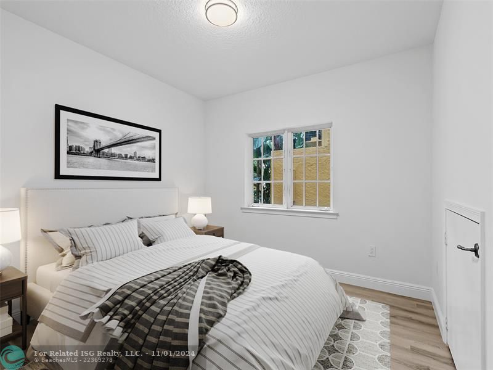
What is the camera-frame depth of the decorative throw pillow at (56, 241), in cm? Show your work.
Edges: (41, 228), (61, 252)
Real size parallel to the image plane ~ 27.1 cm
Size in the image = sqrt((61 - 41)**2 + (252 - 228)**2) = 31 px
Focal length ~ 260 px
Depth = focal length * real size / size in the image = 260 * 27.1 / 31 = 227.3 cm
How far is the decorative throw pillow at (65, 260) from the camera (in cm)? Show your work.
Edges: (68, 247), (68, 268)
Real size parallel to the image plane ~ 17.5 cm
Size in the image = 268 - 247 = 21 px
Depth = focal length * real size / size in the image = 260 * 17.5 / 21 = 216.7 cm
